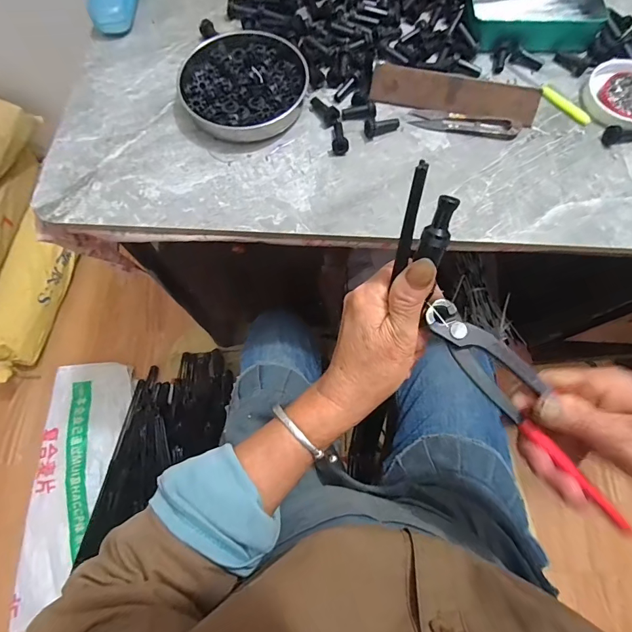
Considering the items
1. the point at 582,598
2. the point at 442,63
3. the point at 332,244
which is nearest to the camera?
the point at 332,244

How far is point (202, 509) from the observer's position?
24.9cm

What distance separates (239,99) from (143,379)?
893 millimetres

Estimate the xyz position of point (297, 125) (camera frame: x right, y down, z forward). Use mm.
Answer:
(-21, -216, 432)

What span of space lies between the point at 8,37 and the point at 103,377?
0.817 m

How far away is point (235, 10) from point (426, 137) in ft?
0.981

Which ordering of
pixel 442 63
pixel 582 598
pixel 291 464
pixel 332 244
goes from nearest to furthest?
pixel 291 464 < pixel 332 244 < pixel 442 63 < pixel 582 598

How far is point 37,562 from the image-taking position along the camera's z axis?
95.2 centimetres

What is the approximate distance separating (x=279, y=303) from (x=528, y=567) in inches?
20.20

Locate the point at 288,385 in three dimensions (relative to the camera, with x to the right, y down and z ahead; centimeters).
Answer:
(-3.9, 9.8, 53.7)

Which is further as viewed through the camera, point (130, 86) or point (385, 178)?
point (130, 86)

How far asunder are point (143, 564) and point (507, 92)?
53.7cm

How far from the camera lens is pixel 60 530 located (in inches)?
39.66

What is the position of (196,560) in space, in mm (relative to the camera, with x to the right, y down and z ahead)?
(-76, 156, 243)

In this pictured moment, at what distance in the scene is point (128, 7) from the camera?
1.566 ft

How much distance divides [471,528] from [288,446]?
0.277 metres

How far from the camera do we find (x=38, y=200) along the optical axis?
1.316 ft

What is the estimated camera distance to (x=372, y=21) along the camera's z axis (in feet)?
1.540

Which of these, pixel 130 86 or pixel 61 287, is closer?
pixel 130 86

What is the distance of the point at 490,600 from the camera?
8.86 inches

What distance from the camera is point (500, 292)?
3.821ft

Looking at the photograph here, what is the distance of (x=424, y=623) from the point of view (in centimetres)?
21.0

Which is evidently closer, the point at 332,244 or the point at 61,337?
the point at 332,244
